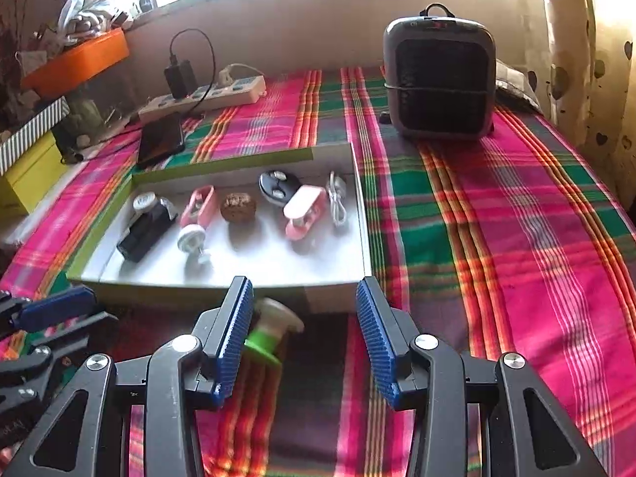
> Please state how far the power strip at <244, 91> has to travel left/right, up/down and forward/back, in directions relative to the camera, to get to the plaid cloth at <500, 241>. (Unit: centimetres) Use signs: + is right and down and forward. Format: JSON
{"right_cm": 24.5, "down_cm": 21.6, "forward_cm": -26.9}
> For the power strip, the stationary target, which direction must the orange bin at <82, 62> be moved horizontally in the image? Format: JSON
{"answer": "right"}
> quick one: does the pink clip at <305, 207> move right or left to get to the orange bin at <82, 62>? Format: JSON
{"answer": "left"}
